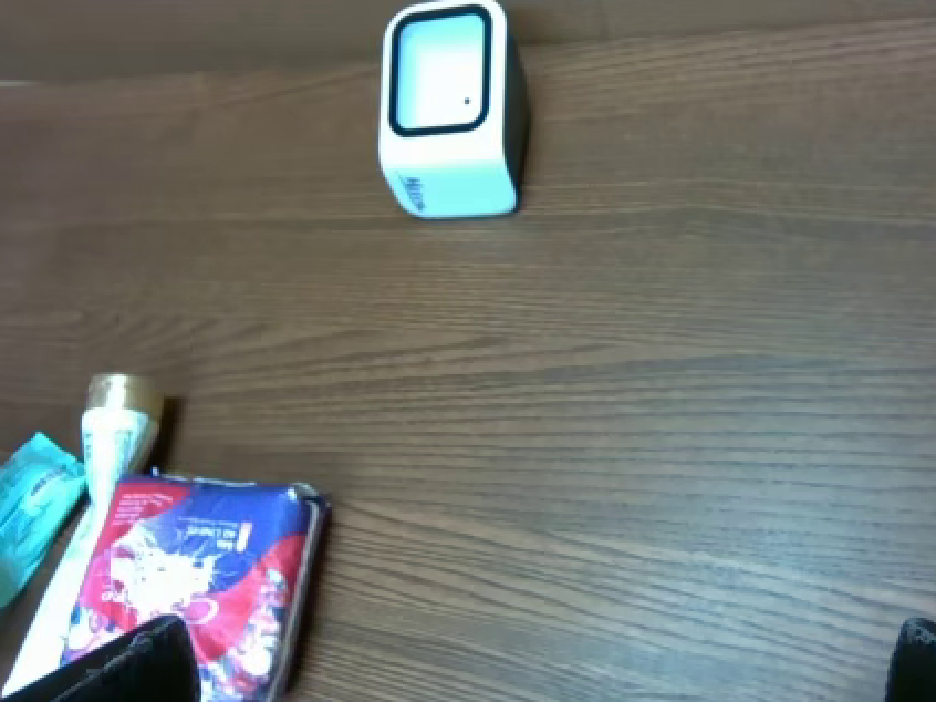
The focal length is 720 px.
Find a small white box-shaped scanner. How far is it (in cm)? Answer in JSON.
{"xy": [452, 131], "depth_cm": 46.5}
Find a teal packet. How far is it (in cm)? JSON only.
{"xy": [5, 530], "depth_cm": 49.6}
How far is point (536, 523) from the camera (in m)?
0.42
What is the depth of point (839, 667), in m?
0.35
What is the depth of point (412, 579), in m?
0.43
